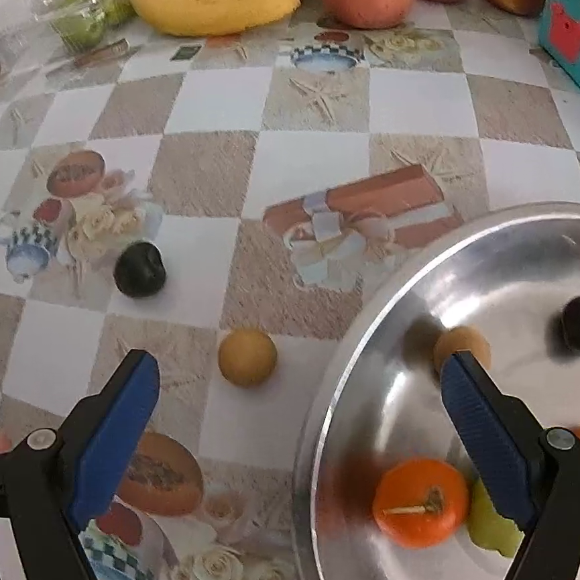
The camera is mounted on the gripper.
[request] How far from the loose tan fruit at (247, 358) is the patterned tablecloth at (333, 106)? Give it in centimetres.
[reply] Around 16.4 cm.
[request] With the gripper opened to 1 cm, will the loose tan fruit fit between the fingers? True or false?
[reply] False.
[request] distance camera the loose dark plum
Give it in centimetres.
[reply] Around 19.2 cm.
